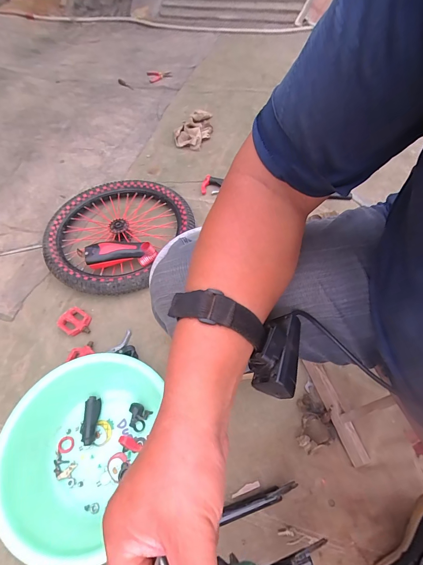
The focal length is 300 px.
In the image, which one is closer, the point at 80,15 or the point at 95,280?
the point at 95,280

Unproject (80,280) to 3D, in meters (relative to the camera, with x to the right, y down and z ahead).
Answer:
(-0.377, -0.007, 0.869)

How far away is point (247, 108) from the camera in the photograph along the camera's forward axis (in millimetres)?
1342

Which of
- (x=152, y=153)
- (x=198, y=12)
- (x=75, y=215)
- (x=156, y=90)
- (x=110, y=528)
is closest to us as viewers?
(x=110, y=528)

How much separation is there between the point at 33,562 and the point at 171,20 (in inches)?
88.96

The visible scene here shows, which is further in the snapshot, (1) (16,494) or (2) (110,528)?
(1) (16,494)

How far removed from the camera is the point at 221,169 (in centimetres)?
120.9

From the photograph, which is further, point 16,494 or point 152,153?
point 152,153

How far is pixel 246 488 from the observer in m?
0.63

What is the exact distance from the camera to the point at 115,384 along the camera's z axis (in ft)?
2.41

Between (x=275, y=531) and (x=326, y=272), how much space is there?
55.9cm

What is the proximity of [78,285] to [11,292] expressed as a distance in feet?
0.86

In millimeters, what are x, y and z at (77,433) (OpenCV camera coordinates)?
(-311, 350, 700)

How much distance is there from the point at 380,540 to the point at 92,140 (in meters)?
1.63

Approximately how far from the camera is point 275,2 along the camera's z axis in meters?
1.60

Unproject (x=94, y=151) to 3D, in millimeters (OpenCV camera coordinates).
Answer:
(-514, -574, 1327)

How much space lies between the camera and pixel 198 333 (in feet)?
0.73

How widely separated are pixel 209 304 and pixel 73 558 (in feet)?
1.79

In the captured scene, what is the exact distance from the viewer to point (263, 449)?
2.181 ft

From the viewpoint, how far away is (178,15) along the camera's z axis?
168.2 centimetres

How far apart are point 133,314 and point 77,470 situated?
0.38 meters

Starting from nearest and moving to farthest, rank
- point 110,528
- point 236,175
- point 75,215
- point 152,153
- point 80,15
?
point 110,528 → point 236,175 → point 75,215 → point 152,153 → point 80,15

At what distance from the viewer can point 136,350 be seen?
79.6 centimetres
